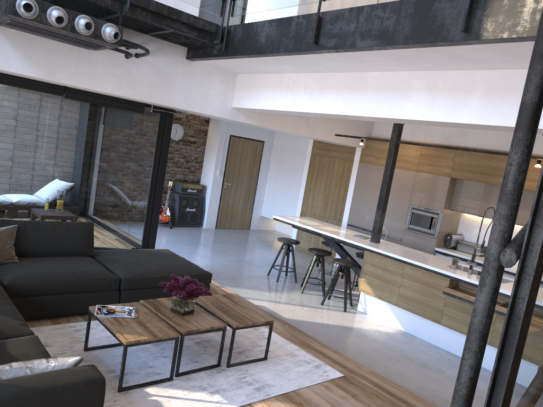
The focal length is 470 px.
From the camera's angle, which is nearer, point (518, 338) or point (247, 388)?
point (518, 338)

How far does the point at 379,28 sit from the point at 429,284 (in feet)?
10.2

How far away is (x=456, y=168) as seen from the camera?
23.6 ft

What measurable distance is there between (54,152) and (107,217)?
1072 millimetres

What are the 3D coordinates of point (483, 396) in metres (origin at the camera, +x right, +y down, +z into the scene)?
(1.99, 1.74, 4.40)

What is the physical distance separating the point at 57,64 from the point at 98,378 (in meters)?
3.93

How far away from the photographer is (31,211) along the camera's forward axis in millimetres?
6002

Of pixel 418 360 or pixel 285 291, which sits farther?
pixel 285 291

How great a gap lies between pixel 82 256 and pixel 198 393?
87.3 inches

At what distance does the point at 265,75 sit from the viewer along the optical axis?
5968 millimetres

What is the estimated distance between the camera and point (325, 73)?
521 centimetres

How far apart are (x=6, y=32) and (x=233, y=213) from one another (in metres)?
6.73

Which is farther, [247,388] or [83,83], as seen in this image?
[83,83]

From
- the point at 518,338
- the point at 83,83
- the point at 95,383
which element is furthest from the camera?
the point at 83,83

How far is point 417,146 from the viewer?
7711 millimetres

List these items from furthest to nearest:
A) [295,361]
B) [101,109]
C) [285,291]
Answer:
[285,291], [101,109], [295,361]

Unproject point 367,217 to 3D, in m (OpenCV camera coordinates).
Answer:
(1.72, 0.11, 8.39)

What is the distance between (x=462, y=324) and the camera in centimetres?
522

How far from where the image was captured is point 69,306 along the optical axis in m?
4.04

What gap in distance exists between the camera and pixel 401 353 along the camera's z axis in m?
5.11

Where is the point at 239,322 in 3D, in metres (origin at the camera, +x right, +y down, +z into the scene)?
(-0.25, 0.88, 3.69)

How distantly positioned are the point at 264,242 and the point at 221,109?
415 cm

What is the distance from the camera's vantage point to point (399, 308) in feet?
19.4
